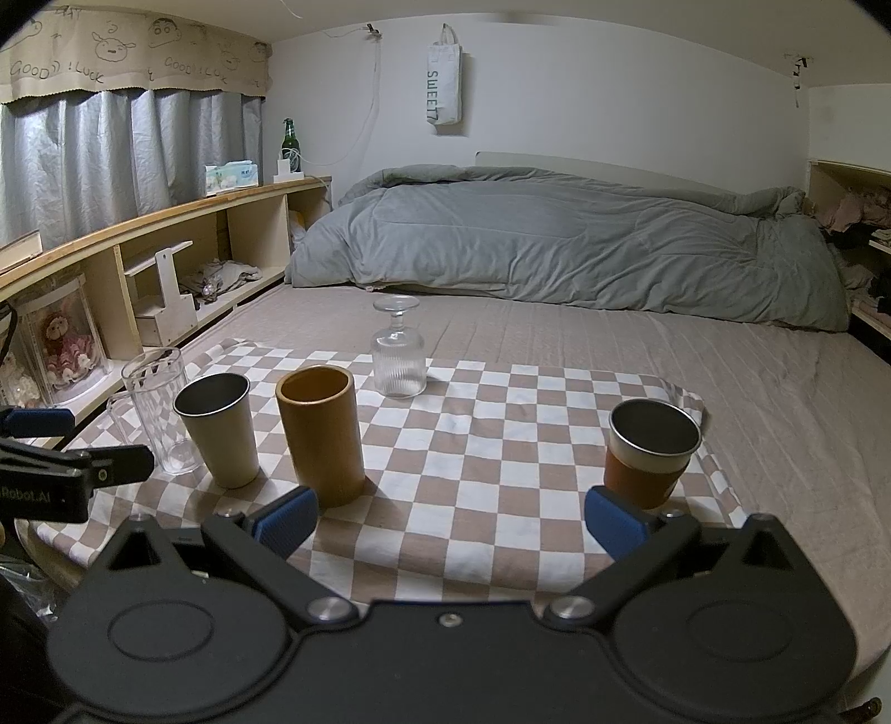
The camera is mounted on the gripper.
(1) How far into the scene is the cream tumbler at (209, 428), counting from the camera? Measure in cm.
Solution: 33.3
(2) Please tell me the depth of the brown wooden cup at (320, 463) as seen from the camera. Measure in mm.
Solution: 347
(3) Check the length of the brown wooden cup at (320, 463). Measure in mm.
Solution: 132
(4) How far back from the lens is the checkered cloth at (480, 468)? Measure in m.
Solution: 0.424
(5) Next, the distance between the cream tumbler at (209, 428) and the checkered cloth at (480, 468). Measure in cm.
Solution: 27.3
